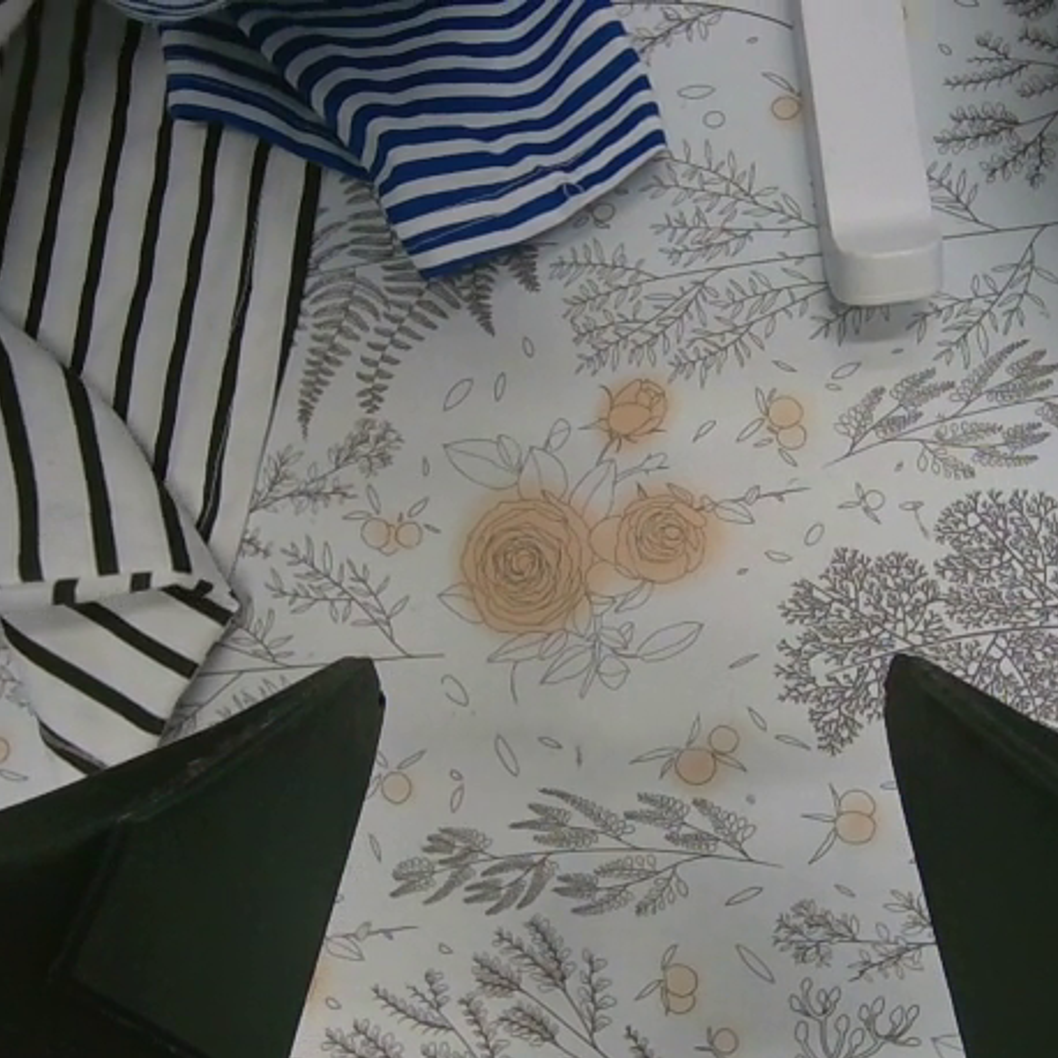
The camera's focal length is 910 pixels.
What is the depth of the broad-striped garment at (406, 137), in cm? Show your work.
Physical size ≈ 12.7 cm
Edges: (262, 137), (661, 137)
Size in pixels = 661 - 262 = 399 px
Depth = focal length * physical size / size in pixels = 910 * 12.7 / 399 = 29.0 cm
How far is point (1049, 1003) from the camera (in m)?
0.090
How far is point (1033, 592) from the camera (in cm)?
25.6
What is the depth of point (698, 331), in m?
0.275
